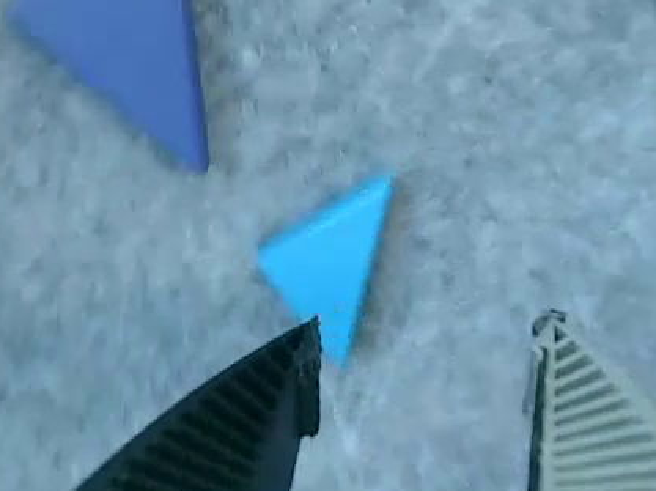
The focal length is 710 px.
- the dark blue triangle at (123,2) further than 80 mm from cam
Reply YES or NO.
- YES
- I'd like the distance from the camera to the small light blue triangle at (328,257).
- 154 mm
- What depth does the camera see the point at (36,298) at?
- 168 mm
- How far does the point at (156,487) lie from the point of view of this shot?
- 88 mm
